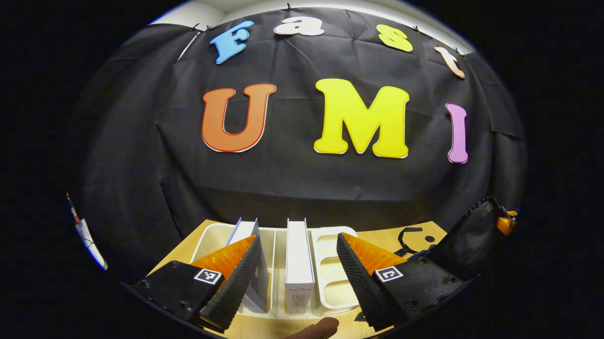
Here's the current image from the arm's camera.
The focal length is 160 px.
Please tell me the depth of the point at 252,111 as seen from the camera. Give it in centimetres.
47.7 cm.
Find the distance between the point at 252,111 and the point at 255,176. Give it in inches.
10.1 in.
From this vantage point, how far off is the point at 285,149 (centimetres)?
50.2 cm.
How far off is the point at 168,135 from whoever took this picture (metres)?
0.455 m.
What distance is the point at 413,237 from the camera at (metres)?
0.460 m.
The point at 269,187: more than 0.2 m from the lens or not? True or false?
True.
